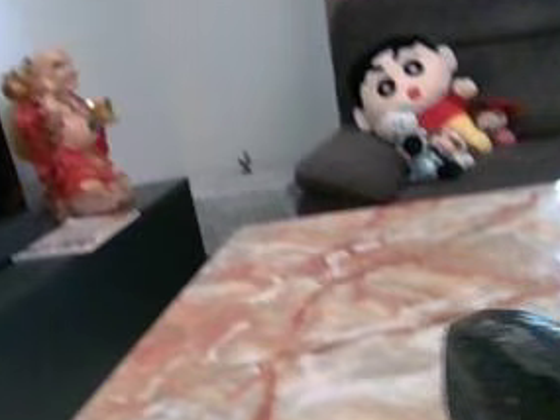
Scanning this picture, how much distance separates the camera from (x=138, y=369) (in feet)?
2.08

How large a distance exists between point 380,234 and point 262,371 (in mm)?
310

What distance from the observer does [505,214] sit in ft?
2.78

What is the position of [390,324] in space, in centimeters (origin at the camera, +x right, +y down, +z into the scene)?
(8.2, 8.9, 63.1)

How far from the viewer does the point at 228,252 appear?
35.65 inches

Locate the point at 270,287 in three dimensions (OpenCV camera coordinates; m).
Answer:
(-0.012, 0.075, 0.770)

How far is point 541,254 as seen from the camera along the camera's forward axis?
0.72 metres

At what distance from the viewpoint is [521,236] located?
77.3 centimetres

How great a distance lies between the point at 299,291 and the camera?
29.23 inches

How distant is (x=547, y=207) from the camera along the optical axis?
84.3 centimetres

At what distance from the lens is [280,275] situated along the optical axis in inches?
31.35

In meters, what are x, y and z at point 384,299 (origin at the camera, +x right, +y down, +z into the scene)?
(0.084, 0.075, 0.682)

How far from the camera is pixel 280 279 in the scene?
2.569ft
